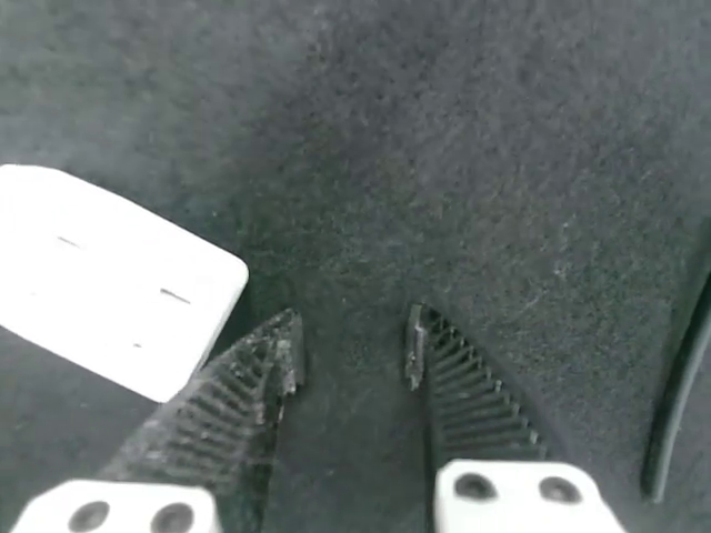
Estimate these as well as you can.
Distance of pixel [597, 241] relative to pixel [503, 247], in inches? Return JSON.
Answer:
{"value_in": 0.9}
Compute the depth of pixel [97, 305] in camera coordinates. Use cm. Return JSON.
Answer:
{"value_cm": 9.6}
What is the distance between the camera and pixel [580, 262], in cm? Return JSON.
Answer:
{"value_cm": 12.5}
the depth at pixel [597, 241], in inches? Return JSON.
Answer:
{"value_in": 4.9}
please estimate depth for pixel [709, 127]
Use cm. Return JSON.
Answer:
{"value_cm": 12.3}
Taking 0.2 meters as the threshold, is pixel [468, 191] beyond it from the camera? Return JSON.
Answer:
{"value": false}
